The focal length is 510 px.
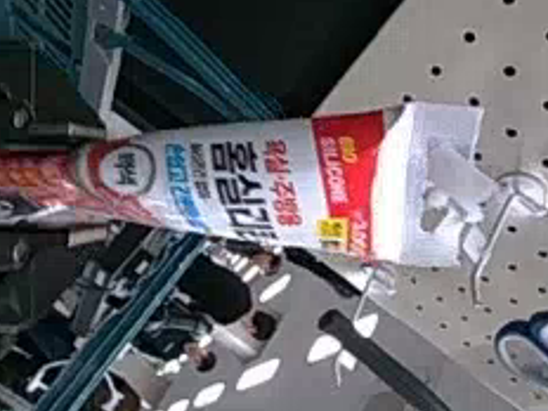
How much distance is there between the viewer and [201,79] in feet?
0.92

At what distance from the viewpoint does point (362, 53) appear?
0.33 m

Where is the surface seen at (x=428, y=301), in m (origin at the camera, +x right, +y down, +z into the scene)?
(0.138, 0.085, 0.450)

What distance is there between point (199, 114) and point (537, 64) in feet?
0.99

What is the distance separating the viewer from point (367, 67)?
0.31 meters

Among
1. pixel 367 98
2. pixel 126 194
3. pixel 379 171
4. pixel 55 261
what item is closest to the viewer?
pixel 379 171

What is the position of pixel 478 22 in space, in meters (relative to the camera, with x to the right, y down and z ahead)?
(0.107, -0.096, 0.256)

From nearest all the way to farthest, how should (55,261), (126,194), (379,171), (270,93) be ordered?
(379,171) < (126,194) < (55,261) < (270,93)

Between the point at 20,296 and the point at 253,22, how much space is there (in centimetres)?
28.1

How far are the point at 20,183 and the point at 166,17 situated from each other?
17.3 cm

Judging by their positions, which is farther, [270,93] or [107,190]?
[270,93]

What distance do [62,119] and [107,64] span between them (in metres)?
0.19

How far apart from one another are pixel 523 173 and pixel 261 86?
0.20m

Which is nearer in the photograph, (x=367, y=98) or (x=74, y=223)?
(x=74, y=223)

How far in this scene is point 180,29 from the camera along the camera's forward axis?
10.58 inches

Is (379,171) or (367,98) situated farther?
(367,98)

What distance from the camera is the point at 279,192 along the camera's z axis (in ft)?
0.30

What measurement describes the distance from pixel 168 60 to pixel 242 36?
10.8cm

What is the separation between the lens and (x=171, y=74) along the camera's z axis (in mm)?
285

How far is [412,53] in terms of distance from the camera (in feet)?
0.95

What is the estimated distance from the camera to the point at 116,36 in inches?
11.37

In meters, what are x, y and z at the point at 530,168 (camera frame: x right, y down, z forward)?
(0.157, -0.022, 0.301)

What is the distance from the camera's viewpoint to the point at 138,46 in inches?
11.23
